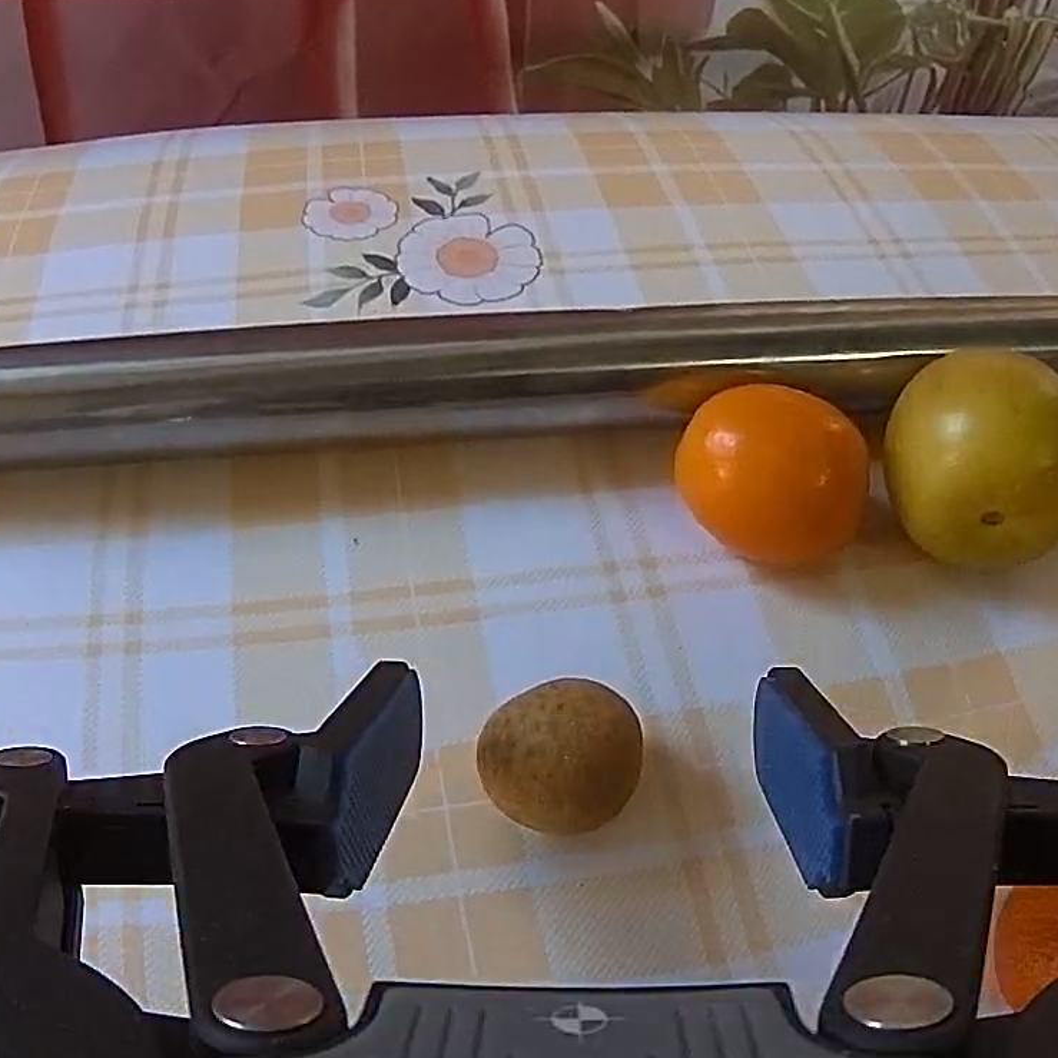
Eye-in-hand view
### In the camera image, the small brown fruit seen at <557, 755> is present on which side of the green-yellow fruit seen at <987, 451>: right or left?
left

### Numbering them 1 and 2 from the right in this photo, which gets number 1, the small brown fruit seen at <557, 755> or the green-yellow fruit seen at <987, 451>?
the green-yellow fruit

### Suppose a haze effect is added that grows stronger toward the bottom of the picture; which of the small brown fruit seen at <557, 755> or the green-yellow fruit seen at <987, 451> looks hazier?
the small brown fruit

